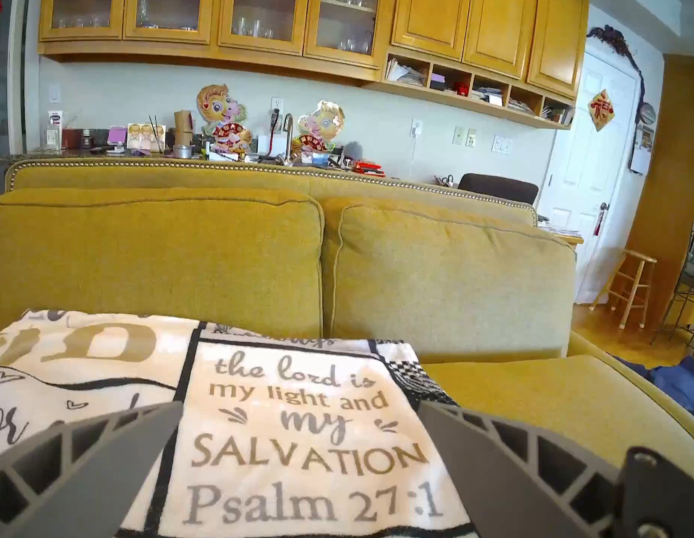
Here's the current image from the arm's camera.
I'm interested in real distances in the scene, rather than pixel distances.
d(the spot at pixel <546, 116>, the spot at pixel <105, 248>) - 105.1 in
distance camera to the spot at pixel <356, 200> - 30.4 in
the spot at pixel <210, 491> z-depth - 10.6 in
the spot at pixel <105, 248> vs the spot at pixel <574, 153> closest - the spot at pixel <105, 248>
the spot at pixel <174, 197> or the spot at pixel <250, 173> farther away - the spot at pixel <250, 173>
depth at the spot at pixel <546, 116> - 93.8 in
